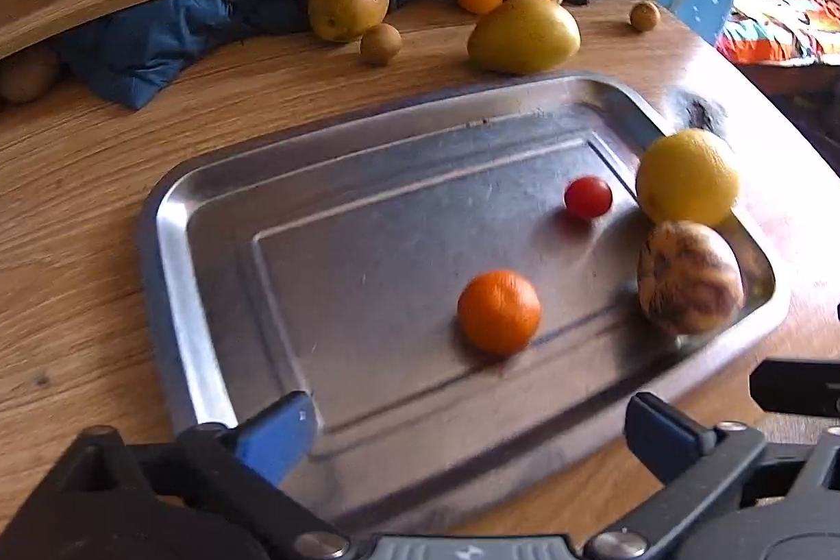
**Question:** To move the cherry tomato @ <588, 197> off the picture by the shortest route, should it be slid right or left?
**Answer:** Right.

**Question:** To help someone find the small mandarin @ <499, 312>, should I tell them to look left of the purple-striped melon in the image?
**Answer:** Yes.

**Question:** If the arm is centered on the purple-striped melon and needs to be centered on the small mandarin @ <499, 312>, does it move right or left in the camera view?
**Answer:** Left.

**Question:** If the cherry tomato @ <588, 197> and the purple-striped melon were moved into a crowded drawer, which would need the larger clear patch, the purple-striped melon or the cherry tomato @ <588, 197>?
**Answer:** The purple-striped melon.

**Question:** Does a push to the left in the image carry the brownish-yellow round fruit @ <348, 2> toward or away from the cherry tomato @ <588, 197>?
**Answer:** Away from.

